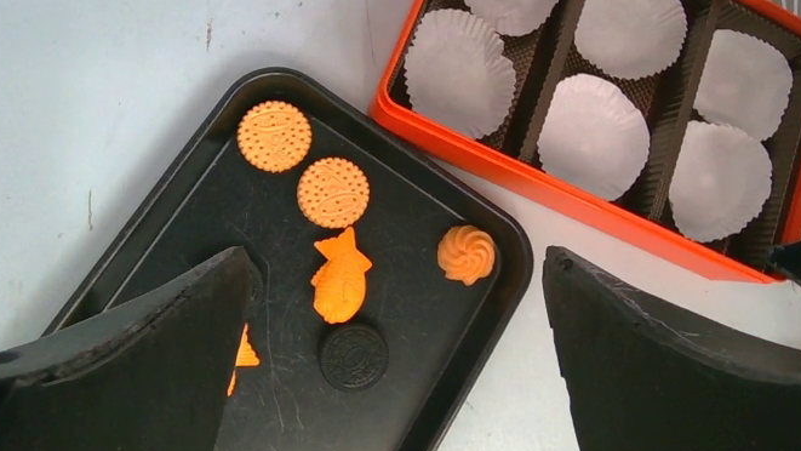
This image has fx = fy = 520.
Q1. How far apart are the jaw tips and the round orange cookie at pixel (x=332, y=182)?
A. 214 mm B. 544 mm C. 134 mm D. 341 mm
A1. A. 214 mm

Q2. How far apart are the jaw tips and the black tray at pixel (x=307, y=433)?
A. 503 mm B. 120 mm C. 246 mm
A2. C. 246 mm

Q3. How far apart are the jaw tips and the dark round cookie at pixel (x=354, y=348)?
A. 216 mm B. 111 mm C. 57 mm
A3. A. 216 mm

